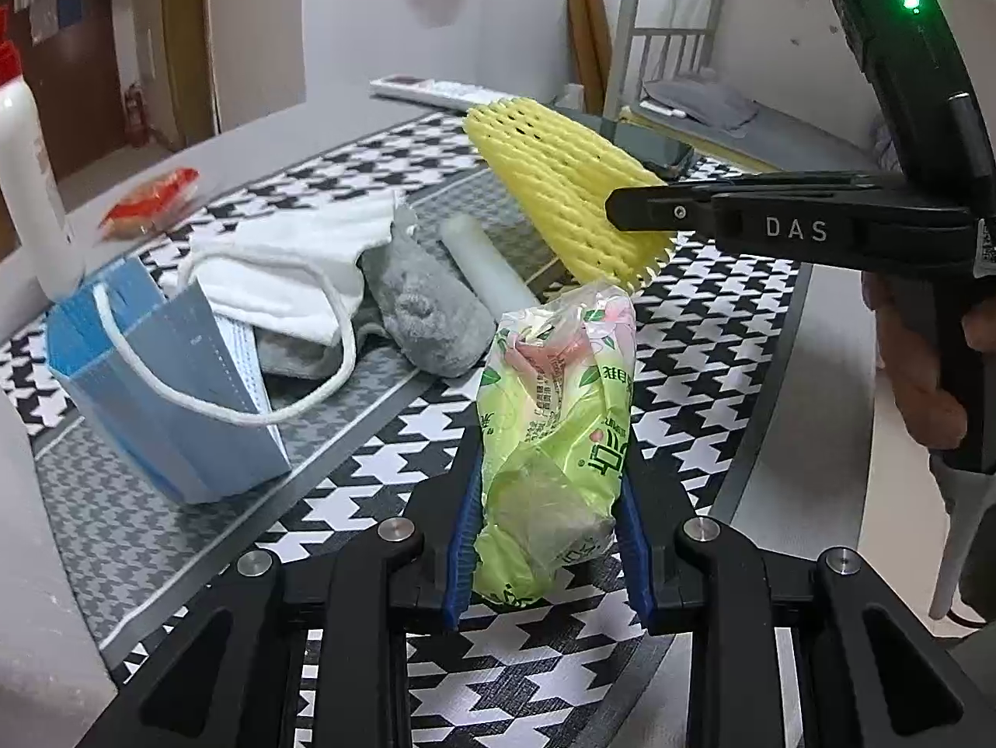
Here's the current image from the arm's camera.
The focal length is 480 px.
[request] I'm wondering whether the green pack at (558, 375) is less wide than 20 mm.
[reply] No
[request] Estimate depth: the white foam tube at (497, 284). Report lengths in millimeters.
[reply] 223 mm
[request] In this picture, how far from the camera is the green pack at (558, 375) in millimeters?
[reply] 113 mm
